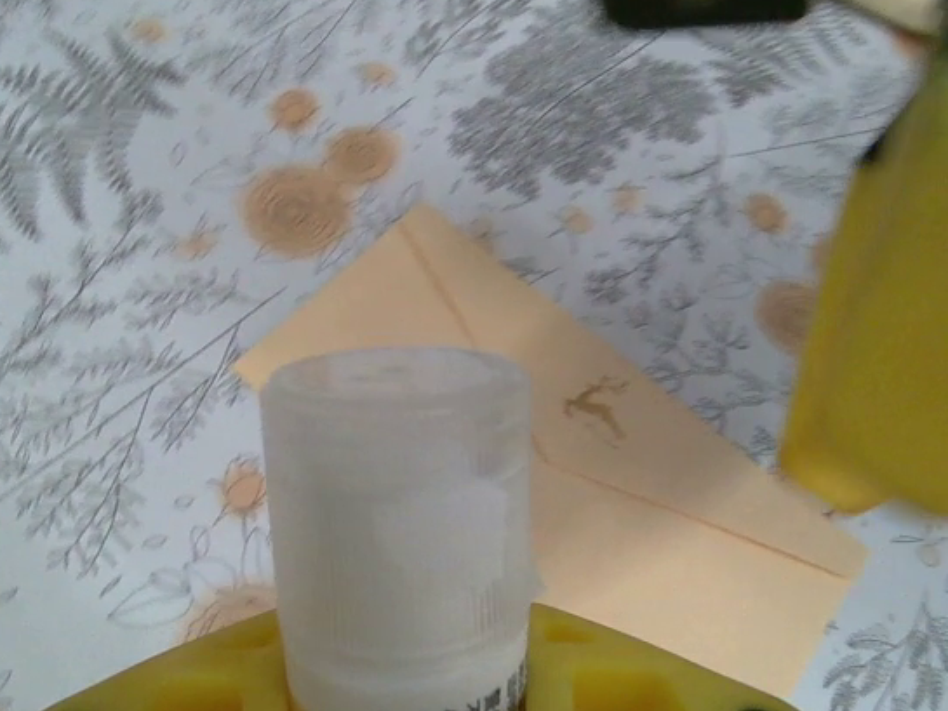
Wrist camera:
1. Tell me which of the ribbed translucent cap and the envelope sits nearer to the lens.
The ribbed translucent cap, it seems.
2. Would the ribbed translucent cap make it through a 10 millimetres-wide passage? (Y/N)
N.
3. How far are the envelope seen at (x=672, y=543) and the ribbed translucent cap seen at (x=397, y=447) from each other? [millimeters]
About 219 millimetres apart.
